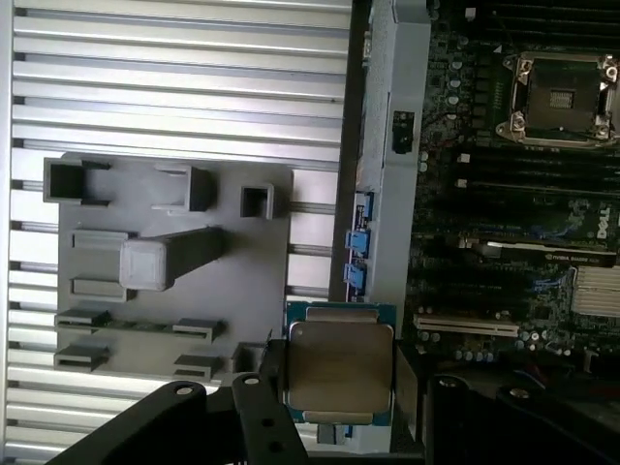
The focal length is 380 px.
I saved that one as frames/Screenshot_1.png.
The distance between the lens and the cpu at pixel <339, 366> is 15.7 centimeters.
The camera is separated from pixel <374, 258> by 18.7 centimeters.
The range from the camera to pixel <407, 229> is 18.2 centimeters.
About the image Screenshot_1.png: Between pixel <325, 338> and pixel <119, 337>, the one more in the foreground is pixel <325, 338>.
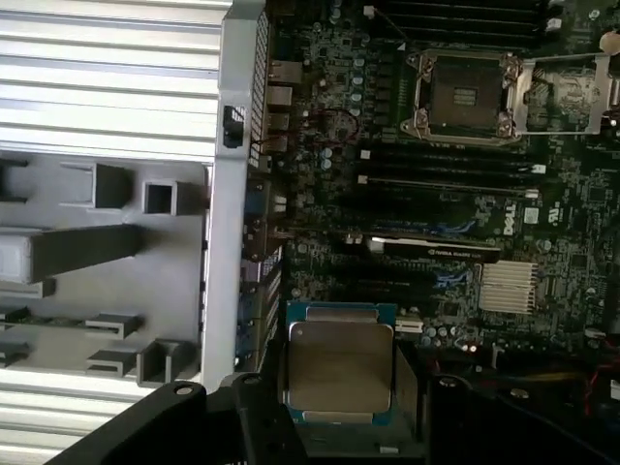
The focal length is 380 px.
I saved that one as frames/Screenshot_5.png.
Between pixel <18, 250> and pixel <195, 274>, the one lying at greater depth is pixel <195, 274>.
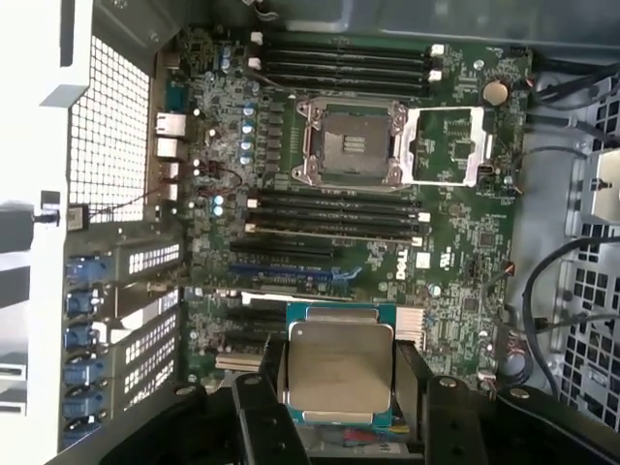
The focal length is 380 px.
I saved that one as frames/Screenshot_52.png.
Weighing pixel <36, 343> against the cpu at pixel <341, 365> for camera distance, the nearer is the cpu at pixel <341, 365>.
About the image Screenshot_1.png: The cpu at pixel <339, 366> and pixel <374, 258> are 5.6 centimeters apart.
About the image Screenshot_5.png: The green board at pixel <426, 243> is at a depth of 26.3 centimeters.
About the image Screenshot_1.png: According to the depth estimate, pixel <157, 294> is 36.2 centimeters from the camera.
